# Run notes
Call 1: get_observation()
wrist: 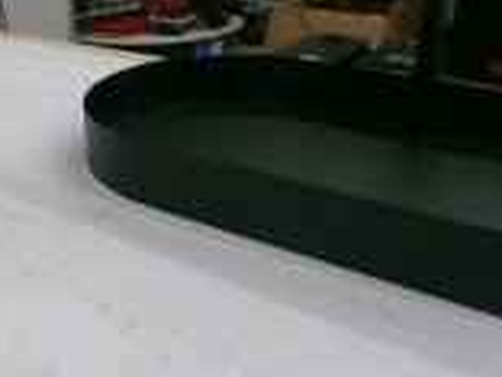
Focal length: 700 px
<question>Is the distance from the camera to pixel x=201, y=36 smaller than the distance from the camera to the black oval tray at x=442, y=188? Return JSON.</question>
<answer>{"estimate": false}</answer>
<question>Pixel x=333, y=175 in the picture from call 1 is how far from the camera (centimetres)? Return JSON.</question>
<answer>{"estimate_cm": 33.6}</answer>
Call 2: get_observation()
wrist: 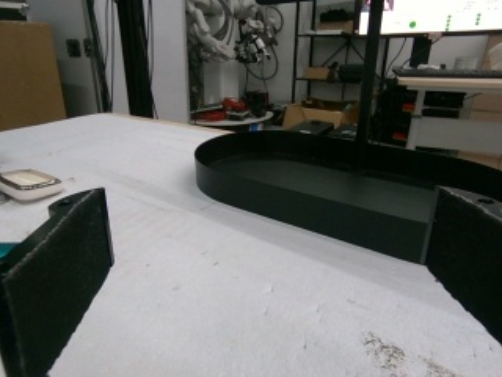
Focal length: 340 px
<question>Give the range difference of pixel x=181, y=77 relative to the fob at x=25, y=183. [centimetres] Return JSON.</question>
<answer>{"estimate_cm": 230.6}</answer>
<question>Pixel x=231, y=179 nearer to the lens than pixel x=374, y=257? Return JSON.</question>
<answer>{"estimate": false}</answer>
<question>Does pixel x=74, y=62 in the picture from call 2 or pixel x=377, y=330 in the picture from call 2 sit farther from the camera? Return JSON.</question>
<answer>{"estimate": "pixel x=74, y=62 in the picture from call 2"}</answer>
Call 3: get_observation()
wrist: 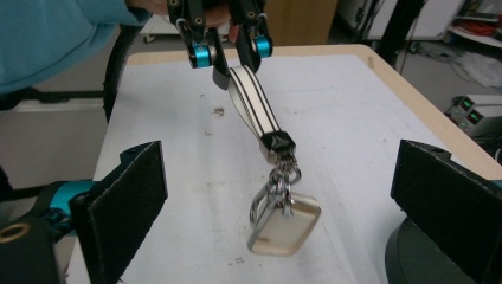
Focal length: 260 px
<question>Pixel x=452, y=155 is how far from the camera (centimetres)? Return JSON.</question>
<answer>{"estimate_cm": 40.3}</answer>
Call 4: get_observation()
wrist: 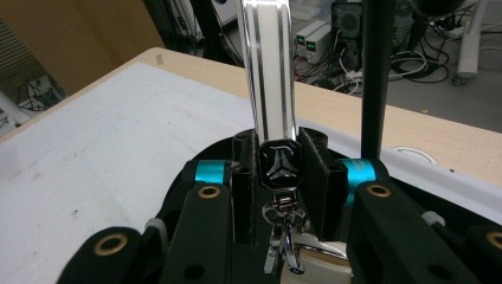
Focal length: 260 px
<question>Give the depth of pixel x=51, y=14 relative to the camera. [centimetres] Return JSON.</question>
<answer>{"estimate_cm": 150.2}</answer>
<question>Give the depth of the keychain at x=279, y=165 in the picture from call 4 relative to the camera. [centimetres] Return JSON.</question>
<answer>{"estimate_cm": 9.8}</answer>
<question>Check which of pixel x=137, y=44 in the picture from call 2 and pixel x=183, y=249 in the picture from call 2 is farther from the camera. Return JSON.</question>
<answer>{"estimate": "pixel x=137, y=44 in the picture from call 2"}</answer>
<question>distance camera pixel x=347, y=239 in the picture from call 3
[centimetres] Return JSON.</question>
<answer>{"estimate_cm": 28.0}</answer>
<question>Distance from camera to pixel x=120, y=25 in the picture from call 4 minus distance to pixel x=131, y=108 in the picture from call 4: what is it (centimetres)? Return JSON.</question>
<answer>{"estimate_cm": 131.5}</answer>
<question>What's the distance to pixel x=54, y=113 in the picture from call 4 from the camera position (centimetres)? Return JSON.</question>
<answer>{"estimate_cm": 49.3}</answer>
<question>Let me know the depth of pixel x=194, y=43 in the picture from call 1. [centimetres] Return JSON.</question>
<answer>{"estimate_cm": 295.7}</answer>
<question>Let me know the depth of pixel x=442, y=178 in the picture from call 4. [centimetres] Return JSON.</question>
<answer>{"estimate_cm": 21.9}</answer>
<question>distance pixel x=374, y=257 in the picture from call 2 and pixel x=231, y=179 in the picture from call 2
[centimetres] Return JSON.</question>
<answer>{"estimate_cm": 12.5}</answer>
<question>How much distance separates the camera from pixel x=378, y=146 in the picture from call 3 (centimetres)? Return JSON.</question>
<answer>{"estimate_cm": 38.6}</answer>
